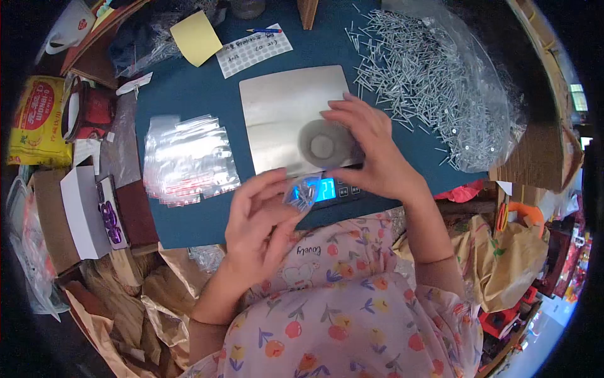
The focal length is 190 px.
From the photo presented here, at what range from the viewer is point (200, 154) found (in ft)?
0.926

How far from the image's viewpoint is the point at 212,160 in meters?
0.287

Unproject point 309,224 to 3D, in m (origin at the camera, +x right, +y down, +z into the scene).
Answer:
(0.014, 0.067, 0.353)

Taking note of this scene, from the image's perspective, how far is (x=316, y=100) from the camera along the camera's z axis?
26.2cm

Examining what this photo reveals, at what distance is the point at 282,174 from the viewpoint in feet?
0.621

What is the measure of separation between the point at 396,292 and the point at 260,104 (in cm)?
32.7

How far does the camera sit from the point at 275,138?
264 millimetres

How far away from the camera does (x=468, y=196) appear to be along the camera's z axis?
50.5 cm

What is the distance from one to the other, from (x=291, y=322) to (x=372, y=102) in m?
0.353

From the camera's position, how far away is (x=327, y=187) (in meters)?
0.294

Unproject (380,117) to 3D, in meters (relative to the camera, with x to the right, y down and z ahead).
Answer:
(0.101, -0.091, 0.223)

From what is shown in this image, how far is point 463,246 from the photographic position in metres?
0.483

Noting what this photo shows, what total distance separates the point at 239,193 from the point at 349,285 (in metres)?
0.191

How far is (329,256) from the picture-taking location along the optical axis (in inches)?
12.41

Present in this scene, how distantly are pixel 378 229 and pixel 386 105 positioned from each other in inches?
9.51

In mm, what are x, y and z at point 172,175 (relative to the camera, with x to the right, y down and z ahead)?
(-221, -21, 276)
